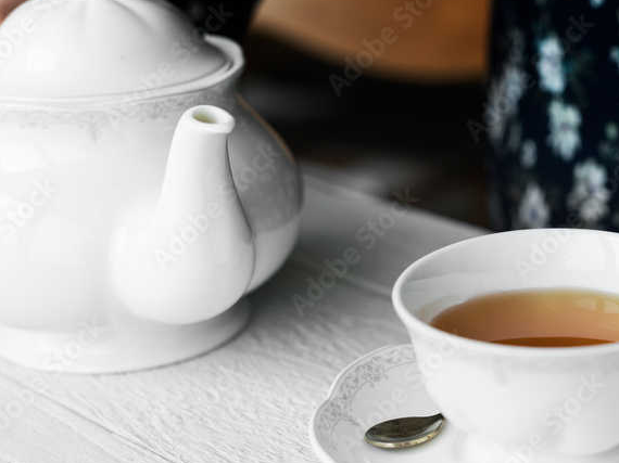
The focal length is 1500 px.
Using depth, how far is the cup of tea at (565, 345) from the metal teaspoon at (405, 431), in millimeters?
approx. 60 mm

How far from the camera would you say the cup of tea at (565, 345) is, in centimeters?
approx. 48.0 cm

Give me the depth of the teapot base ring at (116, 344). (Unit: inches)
approx. 22.2 in

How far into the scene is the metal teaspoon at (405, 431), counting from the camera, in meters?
approx. 0.490 m

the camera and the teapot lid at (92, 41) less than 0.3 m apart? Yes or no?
no

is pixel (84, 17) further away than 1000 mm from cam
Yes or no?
no

